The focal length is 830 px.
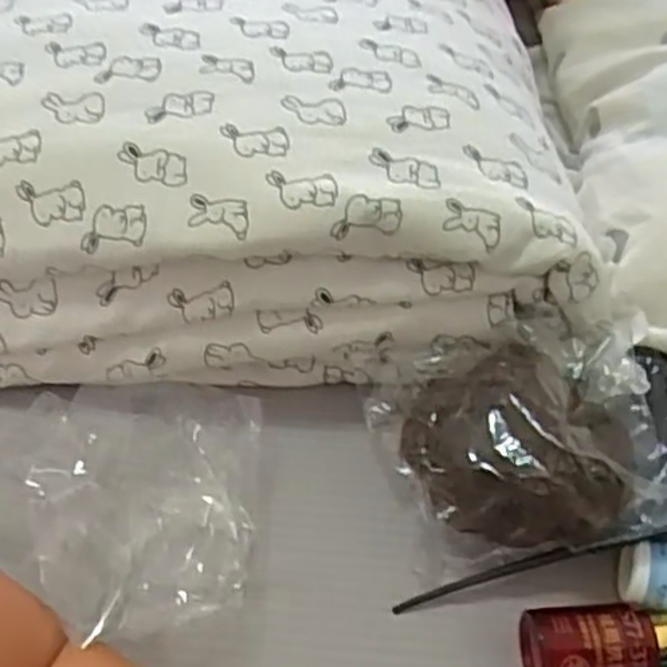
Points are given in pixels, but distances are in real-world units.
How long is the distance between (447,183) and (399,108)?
56 millimetres

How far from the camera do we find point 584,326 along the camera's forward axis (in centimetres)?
43.5

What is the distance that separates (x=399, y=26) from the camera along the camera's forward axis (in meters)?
0.490

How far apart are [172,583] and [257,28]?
299mm

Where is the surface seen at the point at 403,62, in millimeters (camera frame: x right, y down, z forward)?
(38, -149, 463)

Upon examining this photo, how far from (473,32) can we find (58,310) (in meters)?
0.306

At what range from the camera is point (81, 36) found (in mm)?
448

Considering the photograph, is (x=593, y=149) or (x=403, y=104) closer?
(x=403, y=104)

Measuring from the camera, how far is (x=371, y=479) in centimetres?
42.8

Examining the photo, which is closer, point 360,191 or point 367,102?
point 360,191

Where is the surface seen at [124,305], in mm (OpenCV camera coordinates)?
(-106, -14, 413)

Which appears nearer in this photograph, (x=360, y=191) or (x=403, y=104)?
(x=360, y=191)

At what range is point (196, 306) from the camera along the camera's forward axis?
1.338 ft

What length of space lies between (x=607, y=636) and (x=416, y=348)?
0.164m

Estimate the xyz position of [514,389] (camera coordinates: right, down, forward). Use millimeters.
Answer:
(84, 27, 393)

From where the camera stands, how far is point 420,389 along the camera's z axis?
0.422 m

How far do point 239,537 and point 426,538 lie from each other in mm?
94

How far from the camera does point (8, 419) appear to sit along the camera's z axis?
1.418ft

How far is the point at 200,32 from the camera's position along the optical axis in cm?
45.3

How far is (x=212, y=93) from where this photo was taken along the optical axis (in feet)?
1.382

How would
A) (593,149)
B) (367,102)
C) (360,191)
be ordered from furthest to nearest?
1. (593,149)
2. (367,102)
3. (360,191)

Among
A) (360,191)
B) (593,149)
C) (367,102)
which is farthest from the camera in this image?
(593,149)

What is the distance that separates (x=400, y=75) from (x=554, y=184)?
0.332 feet
